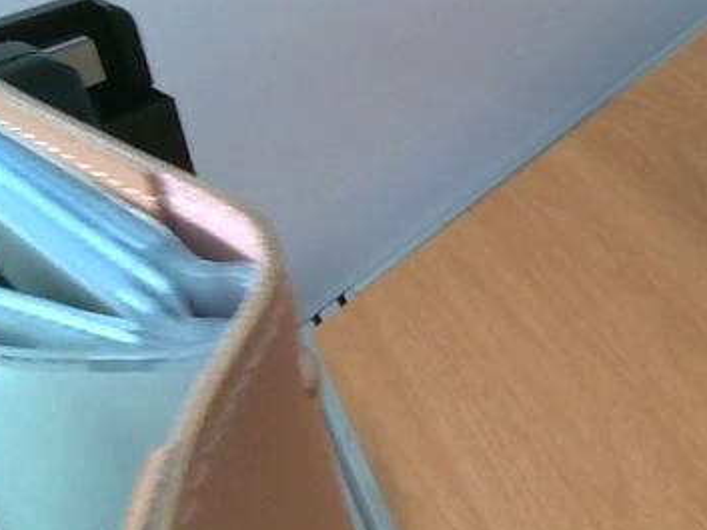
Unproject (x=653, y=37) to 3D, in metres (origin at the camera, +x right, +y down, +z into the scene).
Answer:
(0.283, -0.216, 0.731)

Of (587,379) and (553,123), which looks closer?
(587,379)

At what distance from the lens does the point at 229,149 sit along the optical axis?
2.226ft

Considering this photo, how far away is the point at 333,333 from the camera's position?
69.4cm

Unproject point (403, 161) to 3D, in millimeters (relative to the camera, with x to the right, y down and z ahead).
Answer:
(47, -94, 731)

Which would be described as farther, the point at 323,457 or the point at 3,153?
the point at 3,153

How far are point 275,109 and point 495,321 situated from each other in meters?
0.25

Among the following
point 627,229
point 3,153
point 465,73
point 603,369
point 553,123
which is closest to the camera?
point 3,153

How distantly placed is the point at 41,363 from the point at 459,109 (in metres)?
0.67

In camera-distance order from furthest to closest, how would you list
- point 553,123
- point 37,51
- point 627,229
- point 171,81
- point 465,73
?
point 553,123 > point 465,73 > point 171,81 > point 627,229 > point 37,51

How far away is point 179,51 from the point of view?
62.5cm

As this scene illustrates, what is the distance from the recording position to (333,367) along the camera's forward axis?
26.27 inches

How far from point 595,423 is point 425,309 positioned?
7.65 inches

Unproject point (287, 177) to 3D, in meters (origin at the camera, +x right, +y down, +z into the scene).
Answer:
(-0.055, -0.076, 0.707)

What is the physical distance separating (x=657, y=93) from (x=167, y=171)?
63.8 cm

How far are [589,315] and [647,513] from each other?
0.16m

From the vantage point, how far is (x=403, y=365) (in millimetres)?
622

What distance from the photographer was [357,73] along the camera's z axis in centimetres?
67.4

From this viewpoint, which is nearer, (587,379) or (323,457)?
(323,457)

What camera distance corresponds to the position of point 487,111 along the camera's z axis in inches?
28.55

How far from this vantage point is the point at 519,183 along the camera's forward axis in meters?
0.67

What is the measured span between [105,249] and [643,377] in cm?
46.8

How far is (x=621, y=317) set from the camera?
530mm
